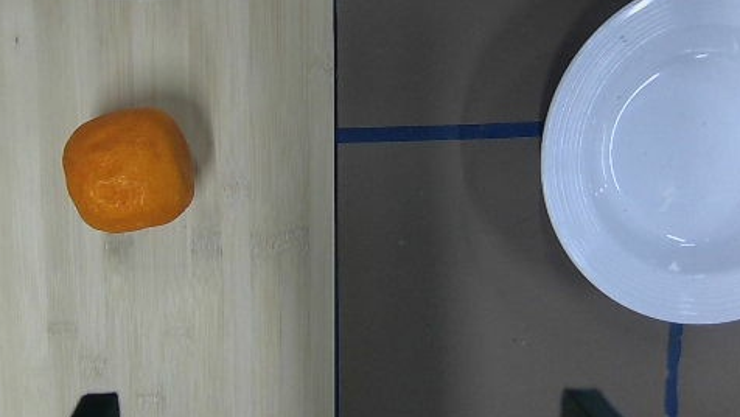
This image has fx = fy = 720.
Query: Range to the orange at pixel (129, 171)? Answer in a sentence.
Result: The orange at pixel (129, 171) has a depth from the camera of 405 mm.
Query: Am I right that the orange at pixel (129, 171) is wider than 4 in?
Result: no
